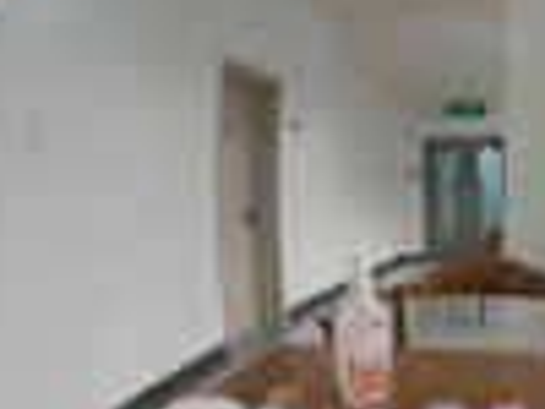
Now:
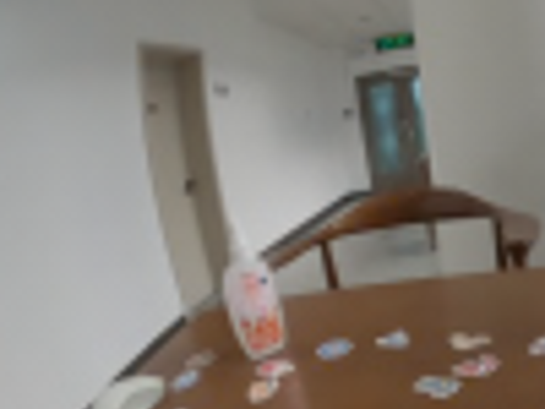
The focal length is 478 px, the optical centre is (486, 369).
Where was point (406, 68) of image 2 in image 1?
[474, 138]
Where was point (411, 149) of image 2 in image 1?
[470, 221]
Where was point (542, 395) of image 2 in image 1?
out of view
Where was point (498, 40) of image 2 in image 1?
out of view
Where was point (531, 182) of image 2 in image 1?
out of view
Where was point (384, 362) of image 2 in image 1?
out of view
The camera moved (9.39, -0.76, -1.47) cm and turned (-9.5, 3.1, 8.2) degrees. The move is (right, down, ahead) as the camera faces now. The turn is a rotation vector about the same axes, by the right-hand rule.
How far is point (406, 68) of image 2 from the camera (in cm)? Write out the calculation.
Match in image 1: (474, 138)
Lens distortion: too large to triangulate
Depth by eye ≈ 583.7 cm
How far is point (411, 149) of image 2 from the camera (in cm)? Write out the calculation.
Match in image 1: (470, 221)
Lens distortion: too large to triangulate
Depth by eye ≈ 643.2 cm
